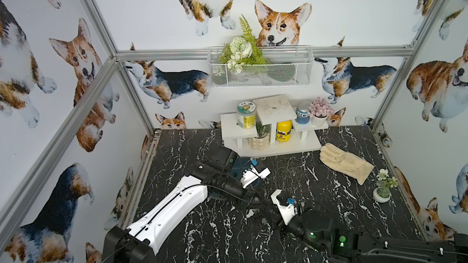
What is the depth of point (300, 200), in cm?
97.8
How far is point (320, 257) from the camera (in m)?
0.835
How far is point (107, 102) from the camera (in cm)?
89.9
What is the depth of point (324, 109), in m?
0.945
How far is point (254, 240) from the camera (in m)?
0.873
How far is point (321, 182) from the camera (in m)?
1.036
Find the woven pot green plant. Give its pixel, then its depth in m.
(261, 142), 1.081 m
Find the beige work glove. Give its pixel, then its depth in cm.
(353, 166), 108.4 cm
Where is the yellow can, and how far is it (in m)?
(284, 128), 1.095 m
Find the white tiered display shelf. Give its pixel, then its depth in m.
(274, 131), 1.098 m
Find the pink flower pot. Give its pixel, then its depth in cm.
(319, 111), 94.6 cm
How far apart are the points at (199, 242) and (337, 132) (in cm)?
85.0
